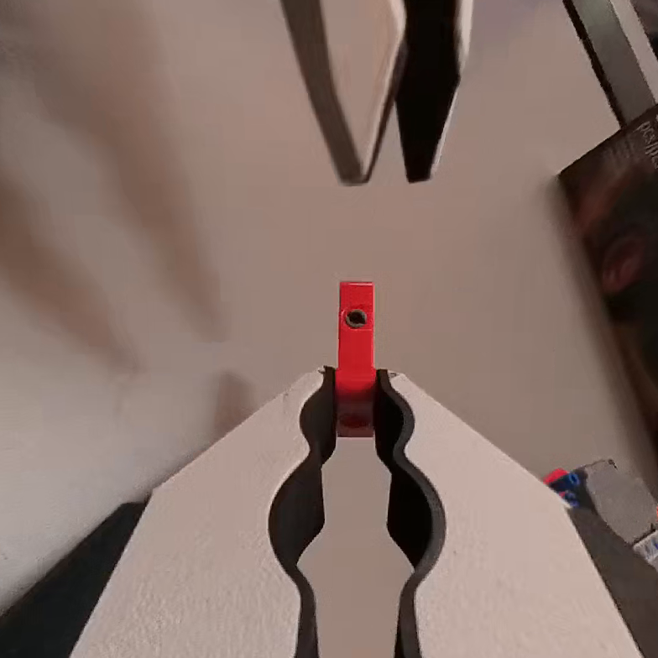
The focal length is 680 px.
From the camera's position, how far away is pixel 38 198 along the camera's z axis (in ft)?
0.56

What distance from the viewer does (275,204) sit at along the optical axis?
0.734ft

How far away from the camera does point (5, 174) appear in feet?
0.55

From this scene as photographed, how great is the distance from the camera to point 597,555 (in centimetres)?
8.1

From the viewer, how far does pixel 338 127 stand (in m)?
0.13

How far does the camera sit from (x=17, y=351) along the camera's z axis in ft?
0.49

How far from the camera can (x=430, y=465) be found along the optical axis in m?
0.10

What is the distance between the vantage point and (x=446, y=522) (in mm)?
88
